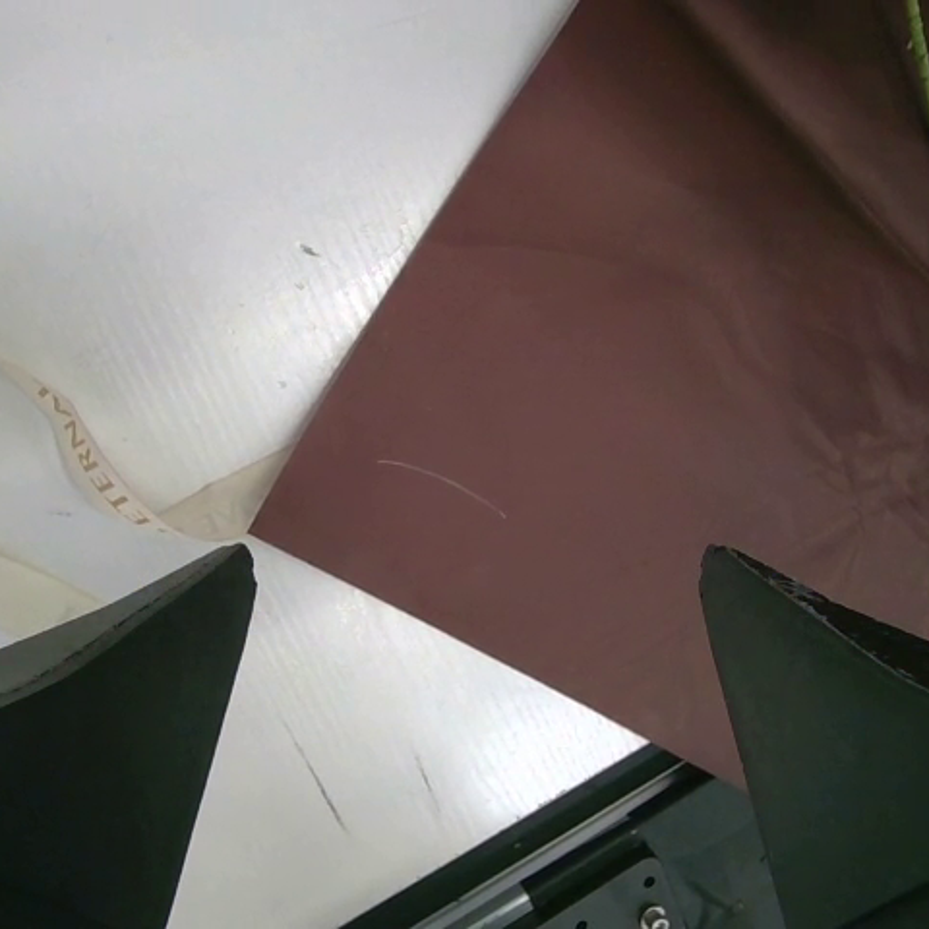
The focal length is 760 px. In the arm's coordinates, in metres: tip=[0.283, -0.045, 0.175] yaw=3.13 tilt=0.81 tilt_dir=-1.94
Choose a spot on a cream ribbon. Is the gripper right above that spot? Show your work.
Cream ribbon: pixel (72, 455)
Spot straight below the gripper: (338, 467)
Gap right in the image ≈ -0.093 m
Gap up in the image ≈ 0.009 m
Image right, in the arm's axes = (cos(yaw), sin(yaw)) = (cos(3.13), sin(3.13)) = (-1.000, 0.012)
Image up, in the arm's axes = (-sin(yaw), cos(yaw)) = (-0.012, -1.000)
Move = gap right × image right + gap up × image up = -0.093 × (-1.000, 0.012) + 0.009 × (-0.012, -1.000) = (0.093, -0.010) m
Target = tip + move = (0.283, -0.045) + (0.093, -0.010) = (0.376, -0.055) m
Length of the move = √(0.093² + (-0.010)²) = 0.094 m
Lined up (within 0.02 m)? 0.094 ≥ 0.02, so no
